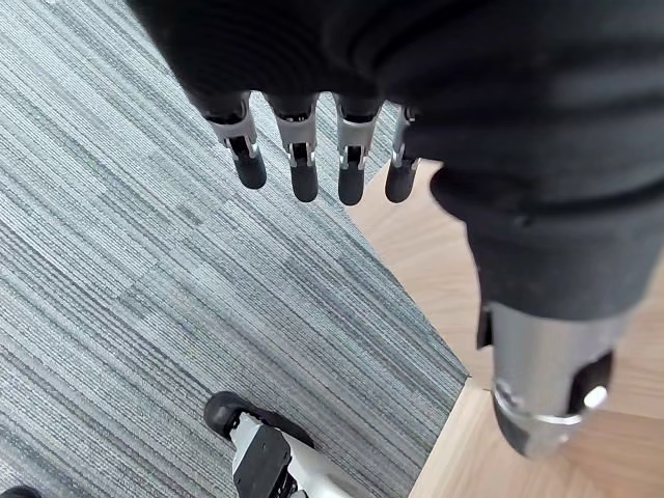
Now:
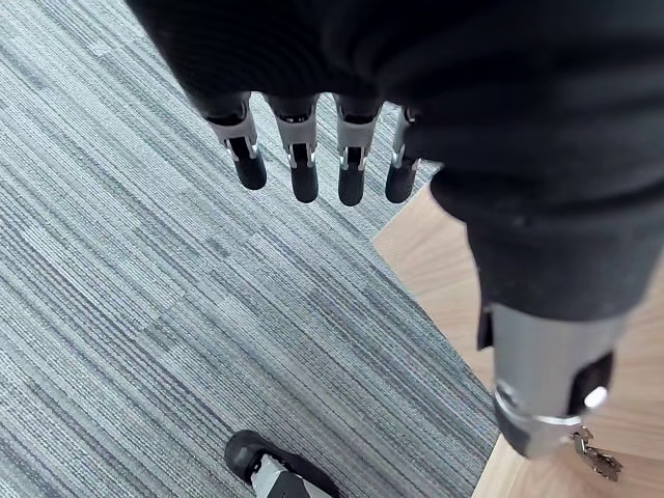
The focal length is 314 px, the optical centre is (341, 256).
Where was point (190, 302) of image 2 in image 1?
[163, 270]
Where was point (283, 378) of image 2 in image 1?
[260, 342]
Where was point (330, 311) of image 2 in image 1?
[305, 279]
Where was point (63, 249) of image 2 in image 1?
[26, 216]
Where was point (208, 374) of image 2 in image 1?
[184, 340]
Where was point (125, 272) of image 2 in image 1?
[93, 240]
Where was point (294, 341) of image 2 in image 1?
[269, 308]
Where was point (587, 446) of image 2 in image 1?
hidden
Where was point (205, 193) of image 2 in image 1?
[174, 157]
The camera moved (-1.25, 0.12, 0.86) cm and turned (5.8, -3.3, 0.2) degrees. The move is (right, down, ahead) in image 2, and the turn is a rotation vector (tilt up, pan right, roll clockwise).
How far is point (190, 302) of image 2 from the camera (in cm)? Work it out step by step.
In image 1: (163, 270)
Lens distortion: small
Corrected for the turn = (163, 270) rotated by (-5.8, 3.3, -0.2) degrees = (185, 302)
Disparity in x = 185 - 190 = -5 px, too small to triangulate
Depth by eye: about 51.1 cm
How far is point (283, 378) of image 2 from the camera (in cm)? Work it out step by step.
In image 1: (260, 342)
Lens distortion: small
Corrected for the turn = (260, 342) rotated by (-5.8, 3.3, -0.2) degrees = (277, 376)
Disparity in x = 277 - 283 = -6 px, too small to triangulate
Depth by eye: about 50.9 cm
